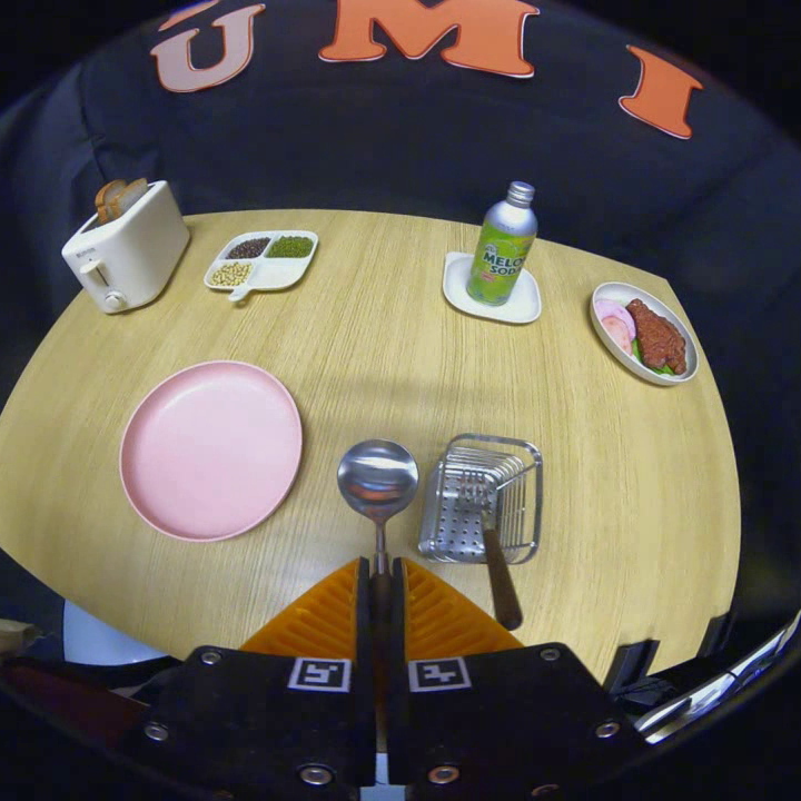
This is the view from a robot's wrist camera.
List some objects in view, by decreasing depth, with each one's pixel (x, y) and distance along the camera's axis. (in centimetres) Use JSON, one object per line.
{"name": "white divided dish", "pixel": [267, 274], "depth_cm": 46.7}
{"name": "white divided dish", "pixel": [524, 304], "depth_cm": 45.7}
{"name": "brown meat", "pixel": [661, 344], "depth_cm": 39.0}
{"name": "white toaster", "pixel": [124, 264], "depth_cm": 36.4}
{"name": "pink plate", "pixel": [214, 448], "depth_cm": 34.5}
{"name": "green soda bottle", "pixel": [508, 230], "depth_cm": 33.1}
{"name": "metal wire basket", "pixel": [502, 477], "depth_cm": 32.1}

